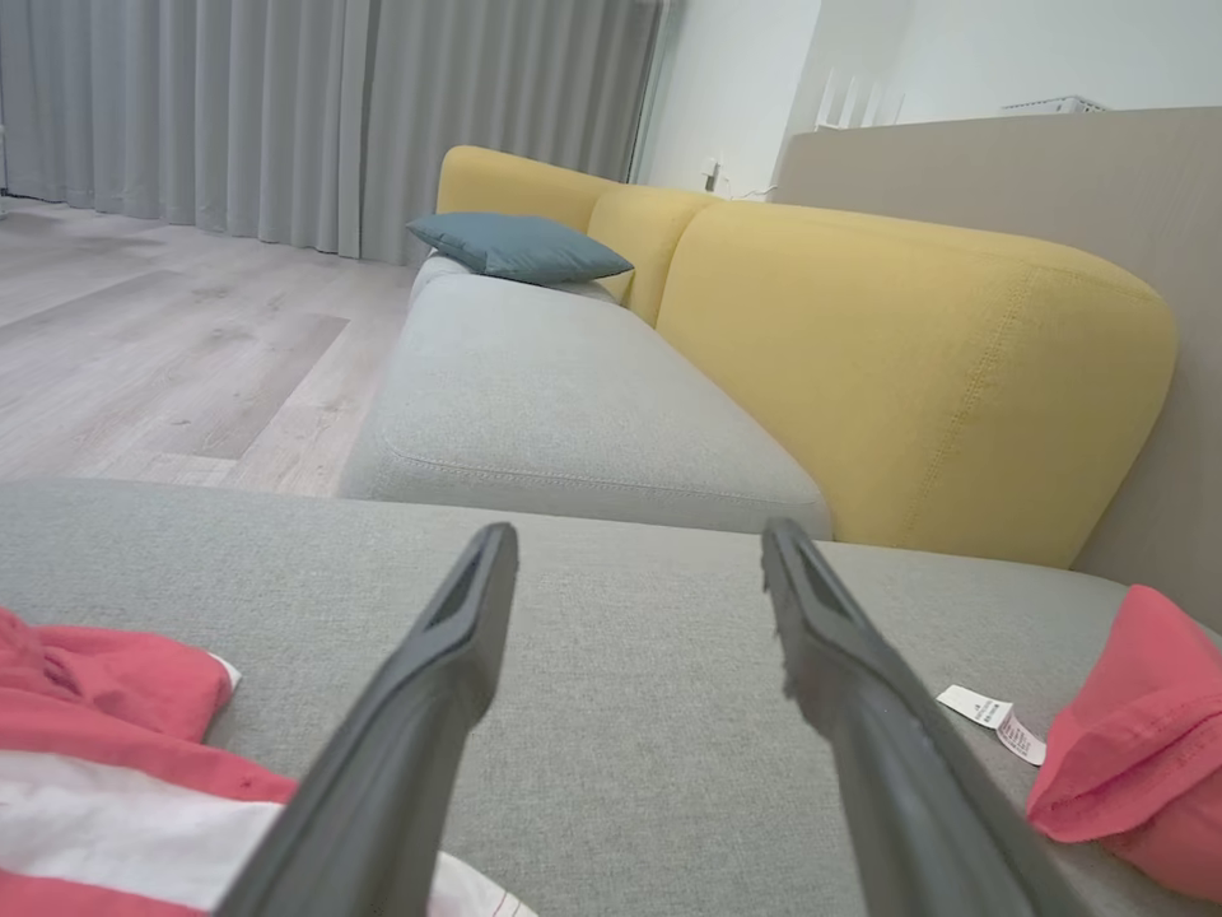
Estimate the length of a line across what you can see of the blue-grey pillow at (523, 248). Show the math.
True span ≈ 58.5 cm
Endpoints: (418, 237), (625, 260)
Span in the image = √((625 − 418)² + (260 − 237)²) = 208 px
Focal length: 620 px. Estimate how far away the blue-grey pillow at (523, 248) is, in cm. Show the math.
Depth = focal length × true span ÷ span in the image = 620 × 58.5 ÷ 208 = 174.4 cm
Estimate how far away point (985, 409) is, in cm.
66.3
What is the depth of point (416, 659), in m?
0.076
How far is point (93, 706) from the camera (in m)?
0.197
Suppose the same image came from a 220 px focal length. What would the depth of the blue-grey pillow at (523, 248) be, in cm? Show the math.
Depth = focal length × true span ÷ span in the image = 220 × 58.5 ÷ 208 = 61.9 cm
